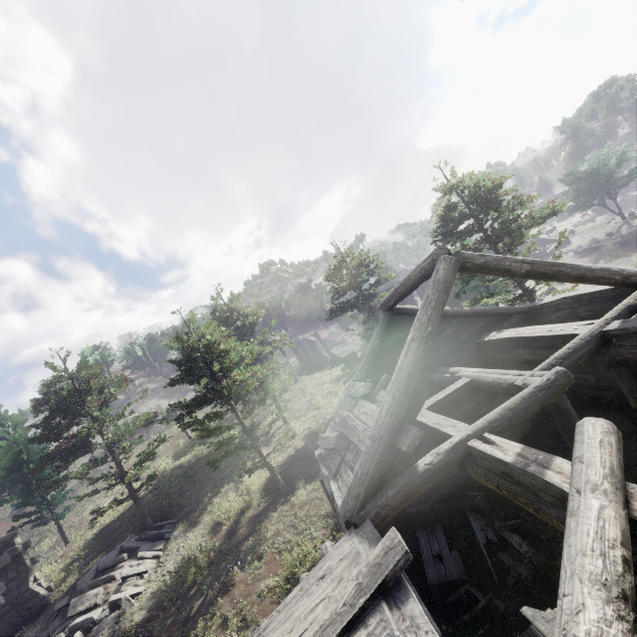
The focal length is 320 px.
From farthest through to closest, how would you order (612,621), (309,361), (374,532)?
(309,361) → (374,532) → (612,621)

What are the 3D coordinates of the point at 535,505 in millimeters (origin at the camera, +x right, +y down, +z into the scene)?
(2926, 2511, 4285)

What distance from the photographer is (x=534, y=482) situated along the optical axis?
4.18m

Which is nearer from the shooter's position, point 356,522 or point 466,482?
point 356,522

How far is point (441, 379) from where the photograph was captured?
958cm

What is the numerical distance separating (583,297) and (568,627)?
9779mm

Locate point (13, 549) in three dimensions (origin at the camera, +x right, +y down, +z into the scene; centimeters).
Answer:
(-1524, 1156, 1591)

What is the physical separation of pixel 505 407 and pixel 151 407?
52.2 m

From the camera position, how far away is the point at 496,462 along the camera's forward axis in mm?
4859

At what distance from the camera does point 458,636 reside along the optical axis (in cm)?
662

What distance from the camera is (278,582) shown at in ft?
33.2

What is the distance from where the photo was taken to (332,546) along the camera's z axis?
5020mm

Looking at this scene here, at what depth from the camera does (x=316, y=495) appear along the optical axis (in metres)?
13.7

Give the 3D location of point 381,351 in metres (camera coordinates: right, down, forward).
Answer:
(2.14, 1.13, 10.77)

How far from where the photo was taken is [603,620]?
6.88 feet

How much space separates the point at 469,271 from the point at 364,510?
4877 millimetres

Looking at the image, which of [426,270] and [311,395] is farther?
[311,395]

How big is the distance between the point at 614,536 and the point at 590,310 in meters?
8.86

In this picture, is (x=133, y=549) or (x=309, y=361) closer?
(x=133, y=549)

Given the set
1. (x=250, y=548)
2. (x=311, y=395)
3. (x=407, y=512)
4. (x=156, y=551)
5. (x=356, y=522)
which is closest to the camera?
(x=356, y=522)

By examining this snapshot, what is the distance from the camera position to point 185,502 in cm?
1934

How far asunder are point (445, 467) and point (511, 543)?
4.97m

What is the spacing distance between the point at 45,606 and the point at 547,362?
2499cm
